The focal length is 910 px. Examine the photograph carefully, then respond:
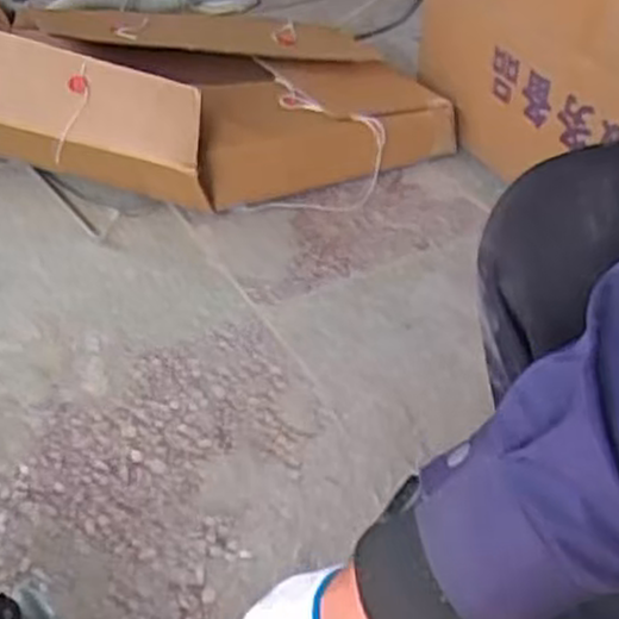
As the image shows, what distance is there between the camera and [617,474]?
38.0 cm

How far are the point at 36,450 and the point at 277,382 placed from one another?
0.268 metres

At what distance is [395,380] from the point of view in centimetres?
105.3

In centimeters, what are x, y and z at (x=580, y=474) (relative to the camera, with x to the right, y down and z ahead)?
(10.4, 6.2, 38.4)

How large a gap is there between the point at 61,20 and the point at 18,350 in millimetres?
680

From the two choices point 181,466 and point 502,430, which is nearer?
point 502,430

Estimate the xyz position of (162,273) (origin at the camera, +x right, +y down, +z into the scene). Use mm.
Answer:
(-185, -46, 1133)

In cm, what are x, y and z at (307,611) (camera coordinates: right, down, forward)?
(-0.3, 14.2, 46.4)

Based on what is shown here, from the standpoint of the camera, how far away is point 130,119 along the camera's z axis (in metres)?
1.090

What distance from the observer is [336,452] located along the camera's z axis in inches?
38.39

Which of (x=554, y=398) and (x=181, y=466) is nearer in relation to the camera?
(x=554, y=398)

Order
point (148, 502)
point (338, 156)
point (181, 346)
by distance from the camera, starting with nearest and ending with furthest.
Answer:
point (148, 502) → point (181, 346) → point (338, 156)

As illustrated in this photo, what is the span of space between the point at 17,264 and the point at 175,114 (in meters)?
0.278

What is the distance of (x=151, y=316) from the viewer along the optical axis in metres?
1.078

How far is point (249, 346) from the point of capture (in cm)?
106.2

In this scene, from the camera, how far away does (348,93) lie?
1.301m

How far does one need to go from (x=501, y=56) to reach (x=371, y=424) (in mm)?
516

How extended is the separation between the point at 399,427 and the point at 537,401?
2.041 ft

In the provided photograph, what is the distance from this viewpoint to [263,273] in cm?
115.1

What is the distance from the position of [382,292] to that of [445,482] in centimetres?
72.2

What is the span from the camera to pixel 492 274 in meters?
0.508

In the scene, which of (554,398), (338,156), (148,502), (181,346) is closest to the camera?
(554,398)
